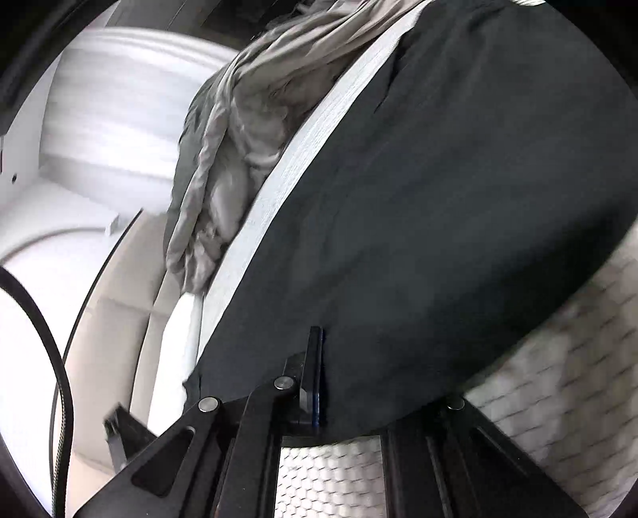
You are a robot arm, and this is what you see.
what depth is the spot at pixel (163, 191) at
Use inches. 59.0in
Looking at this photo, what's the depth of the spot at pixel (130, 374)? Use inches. 30.5in
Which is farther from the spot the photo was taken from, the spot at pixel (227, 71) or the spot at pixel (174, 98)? The spot at pixel (174, 98)
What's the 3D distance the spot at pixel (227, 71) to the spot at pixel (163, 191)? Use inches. 59.9in
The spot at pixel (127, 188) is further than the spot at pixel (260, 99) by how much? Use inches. 32.9in
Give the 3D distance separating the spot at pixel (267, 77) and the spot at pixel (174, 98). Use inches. 48.6in
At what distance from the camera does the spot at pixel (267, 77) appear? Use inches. 17.0in
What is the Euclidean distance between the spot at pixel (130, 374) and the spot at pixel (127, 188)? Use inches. 54.2in
